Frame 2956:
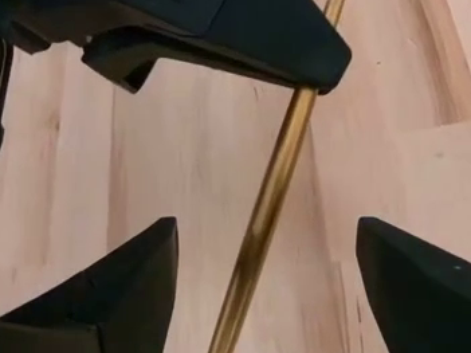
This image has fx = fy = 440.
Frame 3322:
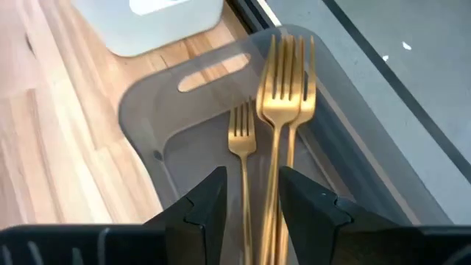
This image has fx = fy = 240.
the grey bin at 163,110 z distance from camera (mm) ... 221
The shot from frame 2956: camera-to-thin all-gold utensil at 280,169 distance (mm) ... 114
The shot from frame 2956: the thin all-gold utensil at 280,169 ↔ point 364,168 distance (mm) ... 143
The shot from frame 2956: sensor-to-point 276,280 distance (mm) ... 240
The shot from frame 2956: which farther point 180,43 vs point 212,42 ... point 180,43
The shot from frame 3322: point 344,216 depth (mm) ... 63
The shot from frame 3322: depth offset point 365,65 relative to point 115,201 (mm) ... 1045
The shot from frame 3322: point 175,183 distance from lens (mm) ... 201
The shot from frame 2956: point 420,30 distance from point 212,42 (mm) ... 201
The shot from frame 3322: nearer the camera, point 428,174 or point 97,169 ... point 97,169
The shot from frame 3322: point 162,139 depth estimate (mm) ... 212
